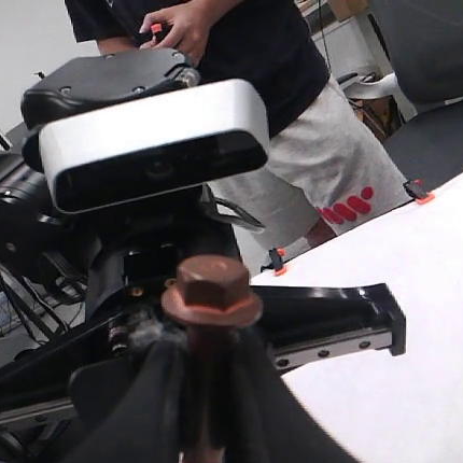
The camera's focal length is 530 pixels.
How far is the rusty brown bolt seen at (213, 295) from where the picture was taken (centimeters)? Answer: 10 centimeters.
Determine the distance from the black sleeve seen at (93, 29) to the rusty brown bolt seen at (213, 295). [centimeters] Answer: 91 centimeters.
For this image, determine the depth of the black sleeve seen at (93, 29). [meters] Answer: 0.91 meters.
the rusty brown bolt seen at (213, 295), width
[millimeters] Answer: 17 millimeters.
